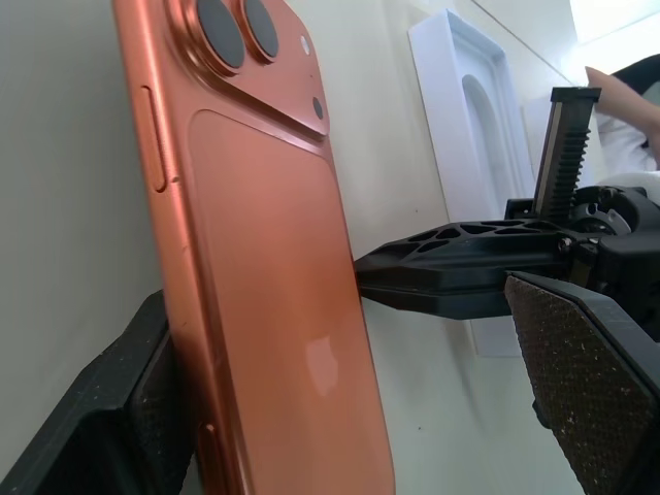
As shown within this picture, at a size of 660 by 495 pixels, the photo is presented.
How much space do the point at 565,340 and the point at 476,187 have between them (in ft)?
0.51

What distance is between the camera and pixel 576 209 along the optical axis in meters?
0.16

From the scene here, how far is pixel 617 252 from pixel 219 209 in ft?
0.39

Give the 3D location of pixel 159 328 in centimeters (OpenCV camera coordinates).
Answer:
(-2.9, 1.4, 6.9)

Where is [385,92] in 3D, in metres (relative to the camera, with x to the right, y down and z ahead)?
(0.025, -0.073, 0.189)

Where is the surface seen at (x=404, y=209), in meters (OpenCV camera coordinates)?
(0.033, -0.018, 0.183)

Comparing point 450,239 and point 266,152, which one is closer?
point 266,152

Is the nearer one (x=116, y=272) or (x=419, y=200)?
(x=116, y=272)

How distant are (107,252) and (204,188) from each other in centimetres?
3.2

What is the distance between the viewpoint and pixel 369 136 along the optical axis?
0.17m

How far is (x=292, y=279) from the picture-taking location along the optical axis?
0.10m

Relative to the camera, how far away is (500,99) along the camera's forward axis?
0.30 meters

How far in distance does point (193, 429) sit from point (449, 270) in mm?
87

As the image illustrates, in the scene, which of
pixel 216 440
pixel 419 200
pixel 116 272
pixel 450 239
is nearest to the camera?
pixel 216 440

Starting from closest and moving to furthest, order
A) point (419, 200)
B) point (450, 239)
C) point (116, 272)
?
point (116, 272) → point (450, 239) → point (419, 200)

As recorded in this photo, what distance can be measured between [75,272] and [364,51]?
0.15 meters

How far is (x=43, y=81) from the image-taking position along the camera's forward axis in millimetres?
82

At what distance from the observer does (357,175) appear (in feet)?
0.52

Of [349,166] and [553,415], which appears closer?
[553,415]

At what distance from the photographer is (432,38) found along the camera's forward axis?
0.713ft

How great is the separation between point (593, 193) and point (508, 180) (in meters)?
0.12

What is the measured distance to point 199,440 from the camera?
0.07 metres

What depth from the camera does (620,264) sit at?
0.399 feet
